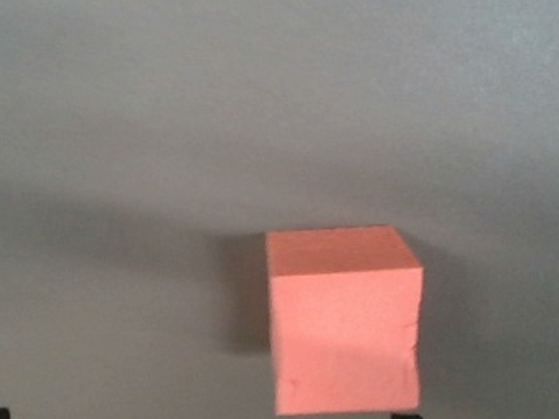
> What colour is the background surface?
Grey
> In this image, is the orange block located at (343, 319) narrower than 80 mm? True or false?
true
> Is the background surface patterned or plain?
Plain, with soft shadows
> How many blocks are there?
There is one block.
